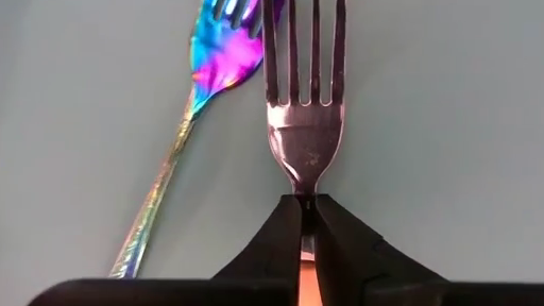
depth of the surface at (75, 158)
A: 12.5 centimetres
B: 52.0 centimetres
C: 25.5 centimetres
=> A
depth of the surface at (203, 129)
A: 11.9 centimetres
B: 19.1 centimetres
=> A
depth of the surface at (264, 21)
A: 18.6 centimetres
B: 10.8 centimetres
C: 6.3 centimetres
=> B
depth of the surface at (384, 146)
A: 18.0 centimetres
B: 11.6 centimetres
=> B
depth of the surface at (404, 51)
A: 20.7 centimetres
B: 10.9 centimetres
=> B
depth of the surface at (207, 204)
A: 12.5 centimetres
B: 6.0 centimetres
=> A
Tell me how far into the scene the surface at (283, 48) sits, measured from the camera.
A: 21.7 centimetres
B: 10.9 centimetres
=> B
